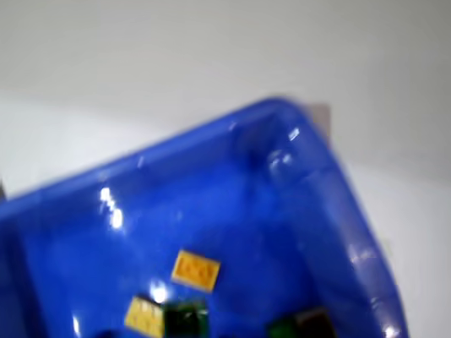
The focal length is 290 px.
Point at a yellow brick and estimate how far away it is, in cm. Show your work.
Position in the image: (194, 270)
Endpoints: (175, 264), (216, 277)
Size in pixels = sqrt((216 - 175)^2 + (277 - 264)^2) = 43 px
Real size: about 2.7 cm
Distance = focal length * real size / size in pixels = 290 * 2.7 / 43 = 18.2 cm
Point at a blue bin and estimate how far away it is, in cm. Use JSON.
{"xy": [40, 270], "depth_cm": 20.3}
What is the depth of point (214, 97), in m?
0.199
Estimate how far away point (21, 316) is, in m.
0.195
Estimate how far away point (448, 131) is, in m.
0.185
